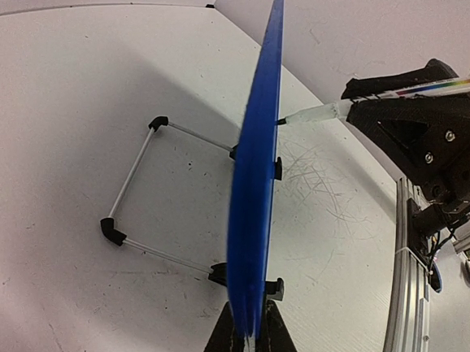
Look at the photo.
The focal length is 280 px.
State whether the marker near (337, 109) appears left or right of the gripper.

right

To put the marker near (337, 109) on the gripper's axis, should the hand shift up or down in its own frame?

up

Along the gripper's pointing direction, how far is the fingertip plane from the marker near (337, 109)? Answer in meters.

about 0.083 meters

